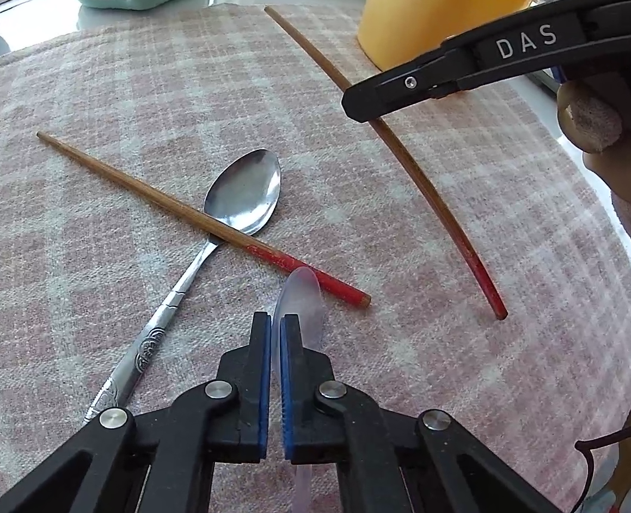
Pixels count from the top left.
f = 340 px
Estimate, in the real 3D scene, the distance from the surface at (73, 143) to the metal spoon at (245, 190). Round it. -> 0.11 metres
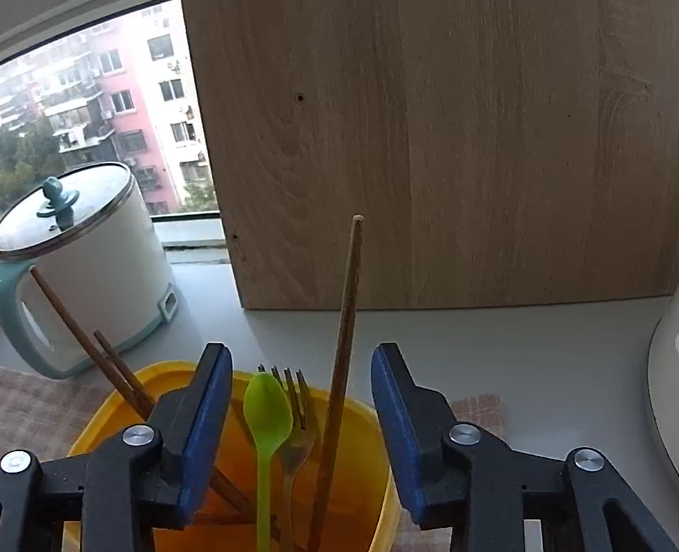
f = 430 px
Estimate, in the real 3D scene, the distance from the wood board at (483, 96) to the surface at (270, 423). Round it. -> 0.28 metres
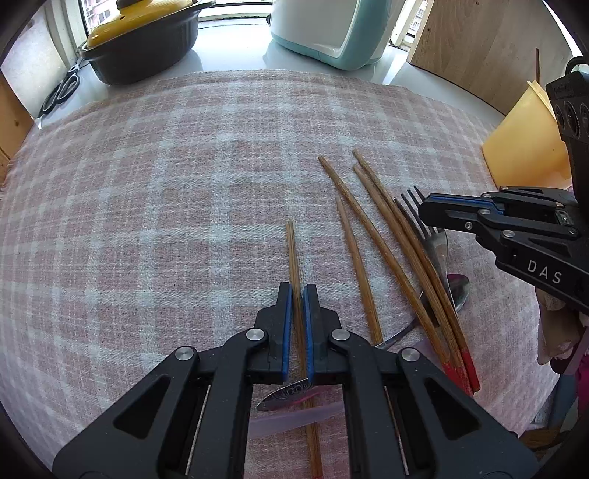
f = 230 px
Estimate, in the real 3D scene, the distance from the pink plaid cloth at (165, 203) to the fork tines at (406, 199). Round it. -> 0.18 metres
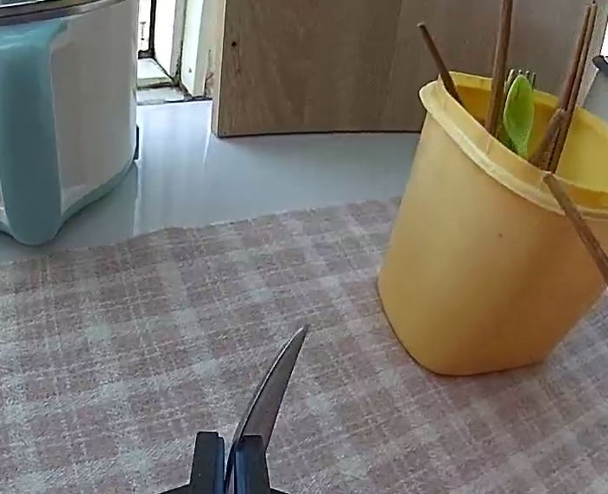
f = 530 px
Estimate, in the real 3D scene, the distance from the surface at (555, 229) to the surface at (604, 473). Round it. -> 0.17 metres
